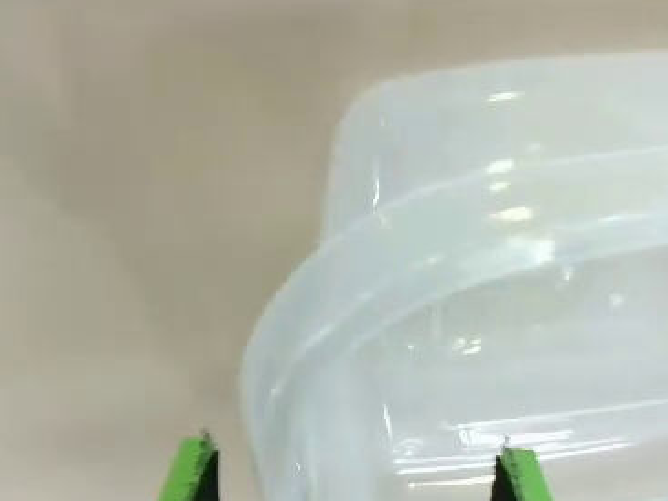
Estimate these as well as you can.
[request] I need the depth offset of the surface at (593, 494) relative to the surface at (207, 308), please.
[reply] 72 millimetres
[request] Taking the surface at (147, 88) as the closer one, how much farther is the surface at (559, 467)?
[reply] 101 millimetres
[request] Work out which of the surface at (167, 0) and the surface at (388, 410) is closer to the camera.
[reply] the surface at (167, 0)
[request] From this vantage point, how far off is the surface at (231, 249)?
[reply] 193 millimetres
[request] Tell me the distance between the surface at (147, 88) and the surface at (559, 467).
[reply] 222 millimetres
